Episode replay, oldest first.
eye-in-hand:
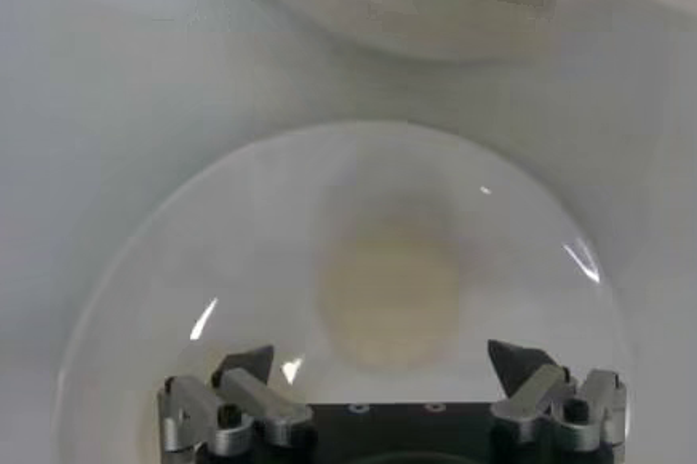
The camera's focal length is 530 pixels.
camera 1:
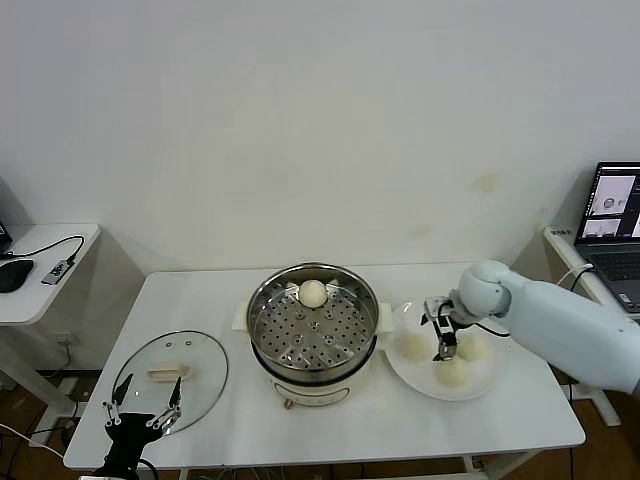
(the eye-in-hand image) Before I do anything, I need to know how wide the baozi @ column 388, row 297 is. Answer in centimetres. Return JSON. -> {"value_cm": 8.0}
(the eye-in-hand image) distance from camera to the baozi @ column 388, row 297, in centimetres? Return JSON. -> {"value_cm": 29.5}
